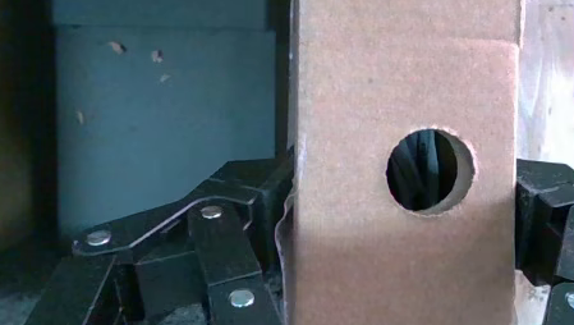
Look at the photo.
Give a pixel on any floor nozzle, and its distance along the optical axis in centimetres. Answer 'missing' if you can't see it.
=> missing
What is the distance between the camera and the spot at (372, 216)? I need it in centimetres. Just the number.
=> 12.8
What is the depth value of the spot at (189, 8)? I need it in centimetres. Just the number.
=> 42.1
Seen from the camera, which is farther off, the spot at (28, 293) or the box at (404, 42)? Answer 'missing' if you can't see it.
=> spot at (28, 293)
